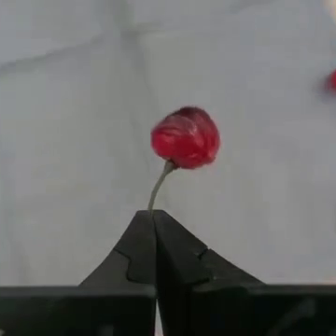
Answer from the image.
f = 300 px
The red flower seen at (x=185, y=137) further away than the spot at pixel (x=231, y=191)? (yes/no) No
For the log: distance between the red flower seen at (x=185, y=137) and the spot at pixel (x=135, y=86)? It's about 160 mm.
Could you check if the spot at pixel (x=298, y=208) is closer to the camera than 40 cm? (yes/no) Yes
